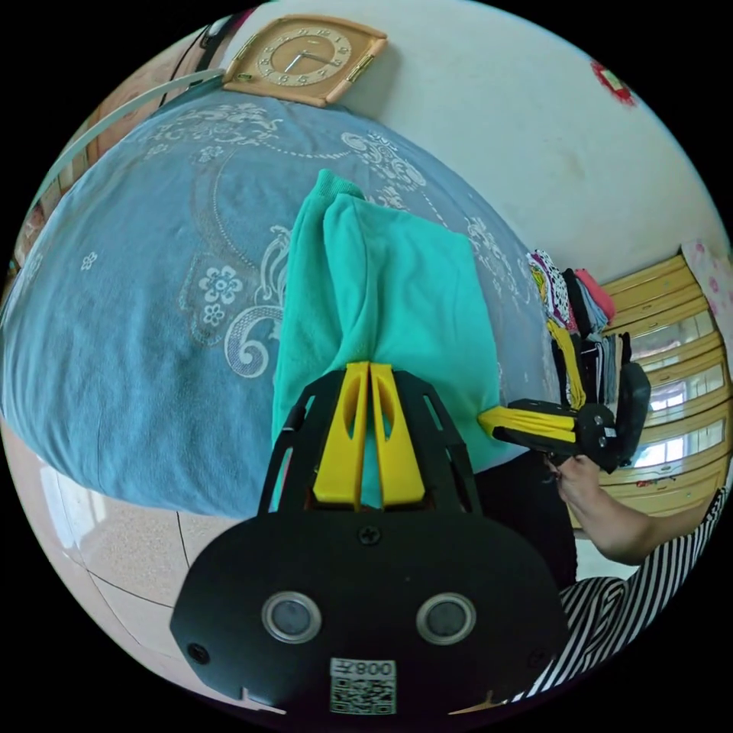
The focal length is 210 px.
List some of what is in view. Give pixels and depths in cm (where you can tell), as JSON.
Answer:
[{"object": "clock", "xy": [305, 57]}, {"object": "green long sleeve", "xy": [389, 297], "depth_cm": 24.0}, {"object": "blue bedspread", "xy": [137, 305]}]

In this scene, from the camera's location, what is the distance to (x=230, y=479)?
15.0cm

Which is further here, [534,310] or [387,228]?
[534,310]

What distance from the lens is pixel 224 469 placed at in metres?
0.15

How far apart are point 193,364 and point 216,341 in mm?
31

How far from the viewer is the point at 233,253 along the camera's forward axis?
189 millimetres

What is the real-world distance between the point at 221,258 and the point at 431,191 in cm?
62.3

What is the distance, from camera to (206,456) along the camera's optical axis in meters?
0.14

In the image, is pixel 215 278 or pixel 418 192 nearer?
pixel 215 278

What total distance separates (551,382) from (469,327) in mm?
700

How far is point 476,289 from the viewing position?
344mm

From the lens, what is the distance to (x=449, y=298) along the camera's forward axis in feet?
0.99

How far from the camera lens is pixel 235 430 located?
0.533 feet

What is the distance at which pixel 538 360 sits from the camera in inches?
24.55

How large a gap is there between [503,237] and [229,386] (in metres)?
1.15

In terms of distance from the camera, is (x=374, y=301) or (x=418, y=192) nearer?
(x=374, y=301)

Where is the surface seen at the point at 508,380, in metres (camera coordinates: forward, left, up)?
(0.448, -0.328, -0.020)

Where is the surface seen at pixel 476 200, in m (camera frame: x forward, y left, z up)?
(0.706, -0.480, 0.772)
